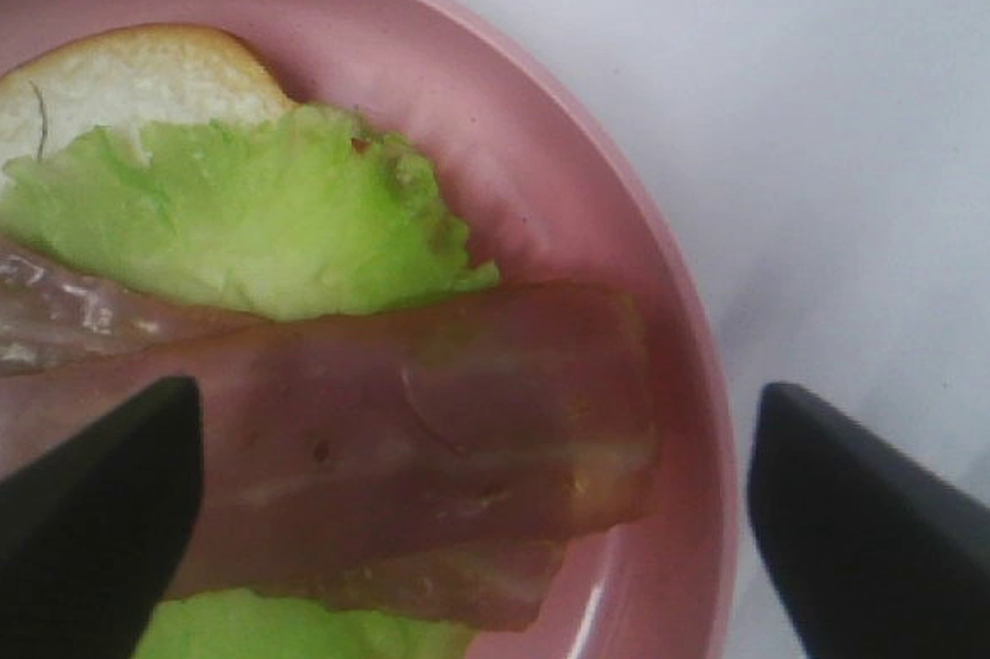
Please say if the bread at (124,78) is on the left or right of the tool.
Left.
For alignment with the pink plate at (350,33), is a rightward move of the end effector required?
No.
Looking through the gripper camera, what's the vertical distance between the gripper's aim line and the bread at (124,78)? I need it in cm. Roughly is fine.
4 cm up.
